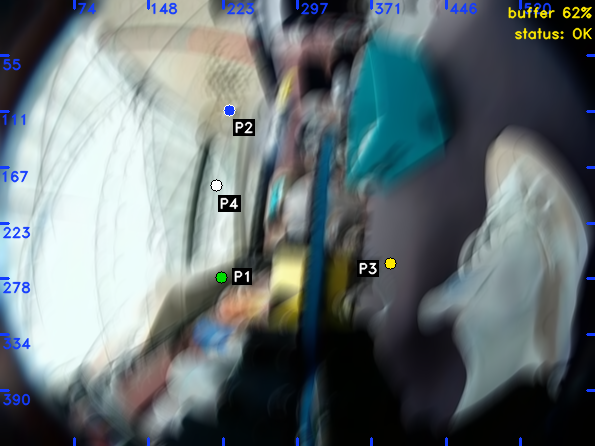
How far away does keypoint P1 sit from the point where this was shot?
Estimated at 6.481 meters.
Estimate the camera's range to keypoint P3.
I'd say 0.535 meters.
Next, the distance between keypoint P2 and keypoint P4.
2.883 meters or so.
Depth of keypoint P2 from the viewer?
Depth: 5.757 meters.
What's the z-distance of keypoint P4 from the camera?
Looks like 6.480 meters.
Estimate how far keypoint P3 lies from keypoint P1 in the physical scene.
7.103 meters or so.
